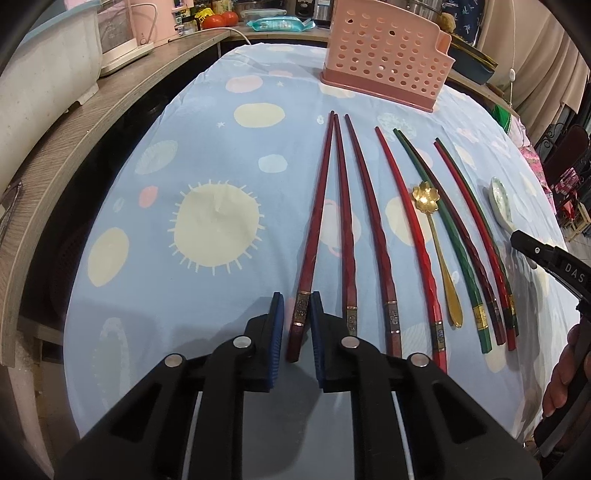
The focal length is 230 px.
Question: Compare the depth of the dark-red chopstick at <313, 236> and pixel <308, 100>. Which is farther?
Answer: pixel <308, 100>

Question: Range to pixel <422, 123>, in mm? Number only.
Answer: 238

Question: Which of these two is further from the camera: pixel <224, 97>, pixel <330, 352>?
Answer: pixel <224, 97>

Question: what is distance of pixel <425, 340> to the camera
I need it in mm. Number only.
Answer: 118

Question: I need to know which is nearer the camera, pixel <217, 323> or pixel <309, 129>.
Answer: pixel <217, 323>

Question: Estimate the true distance between the dark-red chopstick at <313, 236> and pixel <309, 129>. I need it in mm. Number only.
Answer: 119

